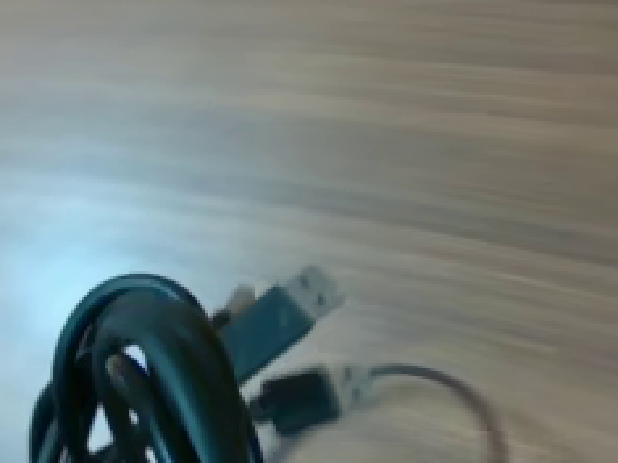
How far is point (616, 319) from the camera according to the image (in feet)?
1.20

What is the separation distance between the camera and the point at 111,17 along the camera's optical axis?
1.725 feet

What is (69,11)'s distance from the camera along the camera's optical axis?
1.771ft

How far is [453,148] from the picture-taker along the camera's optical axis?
41.9 centimetres

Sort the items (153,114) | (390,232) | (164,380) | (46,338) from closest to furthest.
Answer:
(164,380)
(390,232)
(46,338)
(153,114)

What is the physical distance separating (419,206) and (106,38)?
233 millimetres

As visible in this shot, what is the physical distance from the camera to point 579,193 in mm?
392

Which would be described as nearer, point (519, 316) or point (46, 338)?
point (519, 316)

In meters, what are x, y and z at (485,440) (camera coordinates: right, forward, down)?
(0.072, 0.361, 0.086)

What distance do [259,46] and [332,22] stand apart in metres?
0.04

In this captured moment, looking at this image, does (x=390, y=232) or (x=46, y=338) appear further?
(x=46, y=338)

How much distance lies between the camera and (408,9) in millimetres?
460

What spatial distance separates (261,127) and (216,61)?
0.184 feet

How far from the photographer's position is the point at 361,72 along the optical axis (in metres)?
0.45

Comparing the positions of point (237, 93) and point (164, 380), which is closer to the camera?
point (164, 380)

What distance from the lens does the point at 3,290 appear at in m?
0.47

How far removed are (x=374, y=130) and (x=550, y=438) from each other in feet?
0.56

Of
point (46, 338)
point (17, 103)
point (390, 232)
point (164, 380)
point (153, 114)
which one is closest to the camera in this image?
point (164, 380)

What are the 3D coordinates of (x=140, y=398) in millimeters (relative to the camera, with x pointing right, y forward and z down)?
(-18, 91, 18)

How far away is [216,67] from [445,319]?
0.654ft

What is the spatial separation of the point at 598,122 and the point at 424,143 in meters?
0.08

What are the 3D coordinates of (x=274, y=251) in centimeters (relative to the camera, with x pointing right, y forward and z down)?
(-1.8, 42.5, 1.0)

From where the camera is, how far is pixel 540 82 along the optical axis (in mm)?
420
